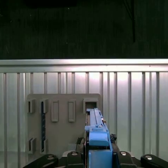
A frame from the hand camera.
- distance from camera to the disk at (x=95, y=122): 0.182 meters
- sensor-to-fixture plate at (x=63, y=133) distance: 0.384 meters
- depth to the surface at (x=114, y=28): 1.196 meters
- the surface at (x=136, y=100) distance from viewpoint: 0.387 meters
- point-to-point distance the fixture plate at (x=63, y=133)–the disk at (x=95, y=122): 0.231 meters
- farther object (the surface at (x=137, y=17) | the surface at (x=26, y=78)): The surface at (x=137, y=17)
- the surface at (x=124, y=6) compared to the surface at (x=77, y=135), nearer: The surface at (x=77, y=135)
